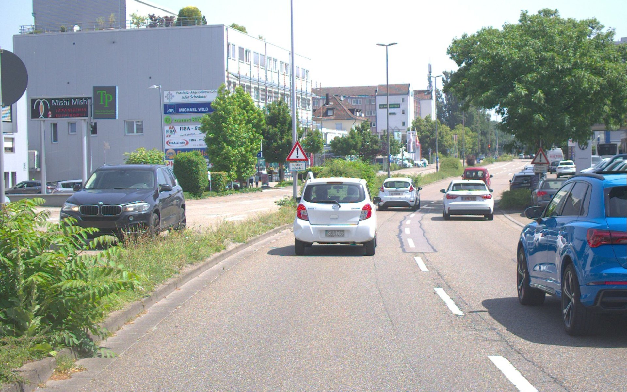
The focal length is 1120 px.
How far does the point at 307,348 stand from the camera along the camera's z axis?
10019mm

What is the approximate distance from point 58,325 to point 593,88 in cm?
3862

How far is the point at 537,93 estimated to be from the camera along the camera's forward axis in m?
49.0

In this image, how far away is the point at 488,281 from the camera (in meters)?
16.3

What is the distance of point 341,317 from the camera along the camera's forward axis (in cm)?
1227

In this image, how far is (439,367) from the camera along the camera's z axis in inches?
354

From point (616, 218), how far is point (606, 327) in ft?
3.25

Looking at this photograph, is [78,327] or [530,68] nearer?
[78,327]

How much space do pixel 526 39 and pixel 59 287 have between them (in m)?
39.8

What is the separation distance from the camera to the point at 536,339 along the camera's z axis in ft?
34.8

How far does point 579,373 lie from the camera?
8772mm

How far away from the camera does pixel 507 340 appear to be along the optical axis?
10.6 meters

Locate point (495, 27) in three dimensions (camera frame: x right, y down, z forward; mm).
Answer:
(9498, -8442, 57726)

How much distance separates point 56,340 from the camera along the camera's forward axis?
8149 millimetres

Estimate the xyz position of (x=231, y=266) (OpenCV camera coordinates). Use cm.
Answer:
(-135, 124, 1879)

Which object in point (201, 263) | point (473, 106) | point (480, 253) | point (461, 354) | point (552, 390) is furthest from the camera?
point (473, 106)

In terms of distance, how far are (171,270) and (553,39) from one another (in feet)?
112

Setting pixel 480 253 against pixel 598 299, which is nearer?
pixel 598 299

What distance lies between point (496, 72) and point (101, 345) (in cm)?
4137

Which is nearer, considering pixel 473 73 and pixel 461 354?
pixel 461 354

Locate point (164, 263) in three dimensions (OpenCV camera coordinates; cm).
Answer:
(-211, 101, 1603)

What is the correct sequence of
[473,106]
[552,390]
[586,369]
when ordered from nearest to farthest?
[552,390] → [586,369] → [473,106]

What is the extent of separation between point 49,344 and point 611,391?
435cm
